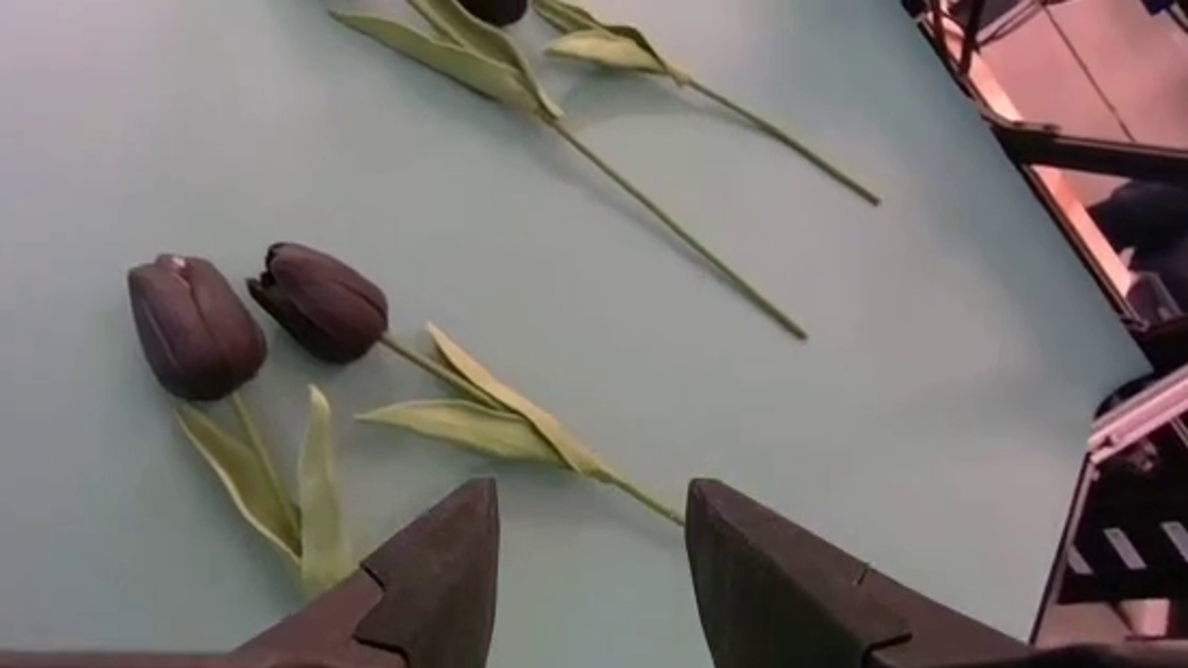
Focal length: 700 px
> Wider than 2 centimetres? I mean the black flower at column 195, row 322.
Yes
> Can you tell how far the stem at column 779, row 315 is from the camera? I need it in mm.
381 millimetres
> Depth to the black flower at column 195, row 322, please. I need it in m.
0.206 metres
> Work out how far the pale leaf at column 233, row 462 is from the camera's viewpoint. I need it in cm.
22.0 centimetres
